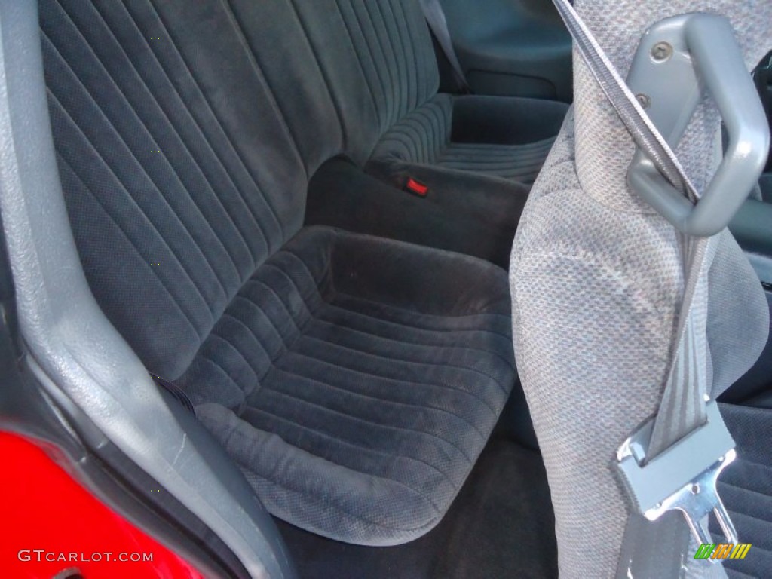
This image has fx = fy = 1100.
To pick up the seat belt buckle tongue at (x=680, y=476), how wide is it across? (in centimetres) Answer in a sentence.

In reality, the seat belt buckle tongue at (x=680, y=476) is 7.6 cm wide.

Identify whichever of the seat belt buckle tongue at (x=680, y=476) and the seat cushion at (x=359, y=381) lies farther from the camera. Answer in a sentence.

In this photo, of the seat belt buckle tongue at (x=680, y=476) and the seat cushion at (x=359, y=381), the more distant one is the seat cushion.

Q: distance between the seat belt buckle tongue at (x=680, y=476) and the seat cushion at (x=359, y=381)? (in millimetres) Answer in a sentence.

The 3D distance between the seat belt buckle tongue at (x=680, y=476) and the seat cushion at (x=359, y=381) comes to 514 mm.

